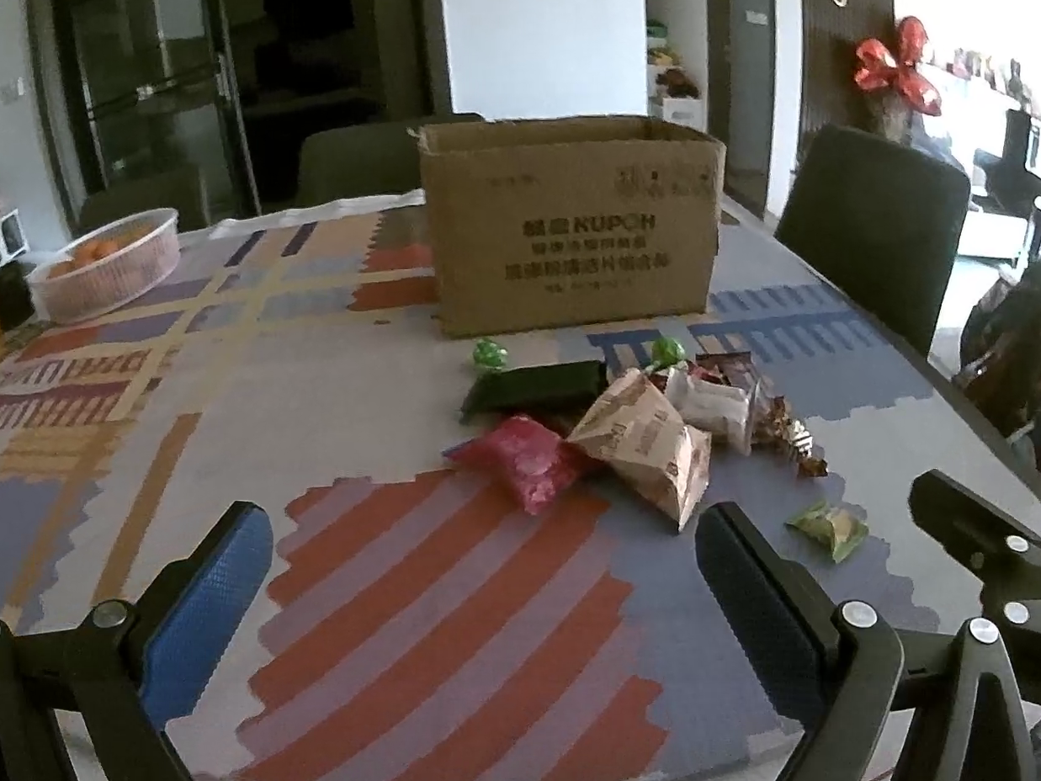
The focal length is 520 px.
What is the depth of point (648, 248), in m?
0.386
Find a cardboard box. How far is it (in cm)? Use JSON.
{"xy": [575, 220], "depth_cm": 36.8}
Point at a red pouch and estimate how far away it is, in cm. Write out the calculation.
Pixel: (528, 456)
Endpoints: (505, 484), (544, 426)
Apparent span = √((544 - 505)² + (484 - 426)²) = 70 px
Actual span ≈ 3.9 cm
Distance = focal length · actual span / apparent span = 520 · 3.9 / 70 = 29.0 cm
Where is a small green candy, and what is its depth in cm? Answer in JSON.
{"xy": [491, 358], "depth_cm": 36.5}
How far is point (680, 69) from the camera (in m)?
3.299
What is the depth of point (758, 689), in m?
0.165
